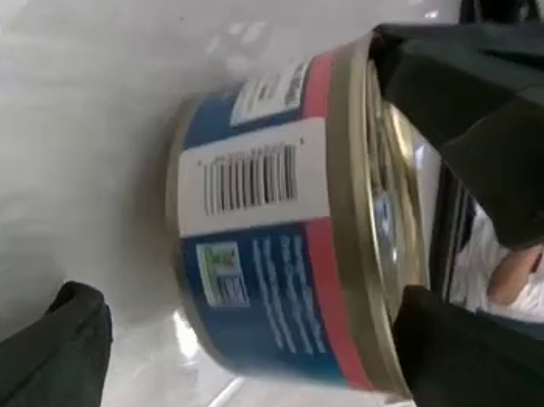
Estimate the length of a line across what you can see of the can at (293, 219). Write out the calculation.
True size ≈ 7.6 cm
Edges: (279, 71), (310, 379)
Size in the image = √((310 - 279)² + (379 - 71)²) = 310 px
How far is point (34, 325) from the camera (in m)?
0.085
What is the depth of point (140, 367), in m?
0.150
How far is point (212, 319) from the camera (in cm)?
12.7
